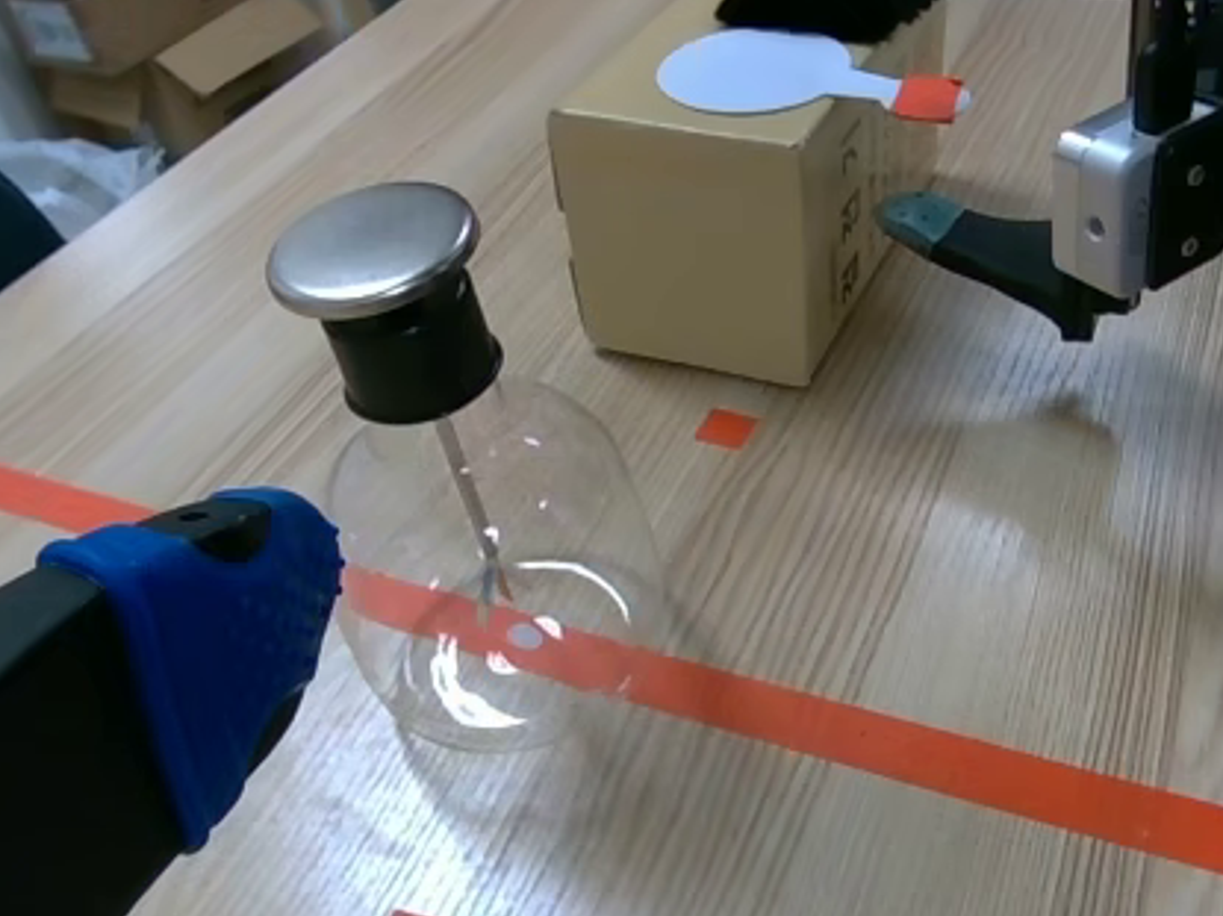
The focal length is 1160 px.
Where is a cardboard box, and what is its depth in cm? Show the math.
Position in the image: (732, 245)
Endpoints: (608, 63), (841, 321)
Size in pixels = √((841 − 608)² + (321 − 63)²) = 348 px
Physical size ≈ 13.1 cm
Distance from the camera = focal length × physical size / size in pixels = 1160 × 13.1 / 348 = 43.7 cm
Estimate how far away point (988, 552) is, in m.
0.38
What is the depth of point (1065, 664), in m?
0.34
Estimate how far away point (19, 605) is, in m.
0.08
